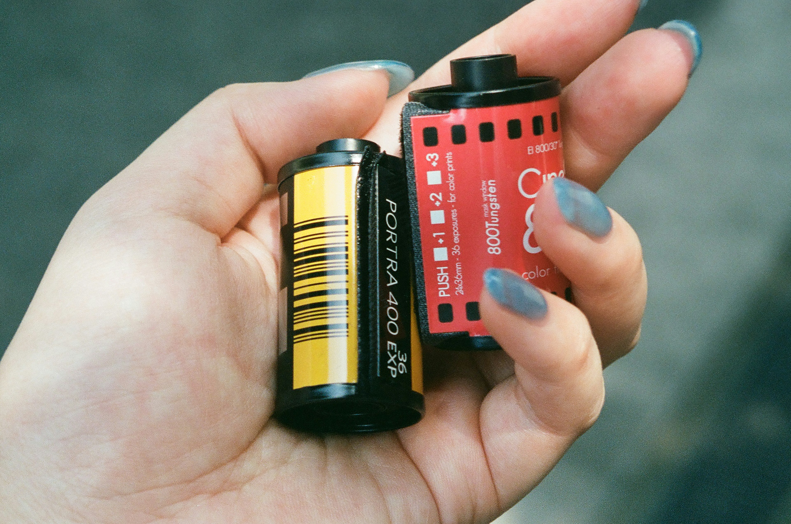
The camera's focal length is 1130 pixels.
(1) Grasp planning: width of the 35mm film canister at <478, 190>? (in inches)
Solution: 1.0 in wide.
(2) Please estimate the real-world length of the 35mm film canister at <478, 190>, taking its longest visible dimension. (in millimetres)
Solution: It's about 49 mm long.
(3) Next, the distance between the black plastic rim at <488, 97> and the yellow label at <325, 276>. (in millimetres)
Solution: Estimated: 40 mm.
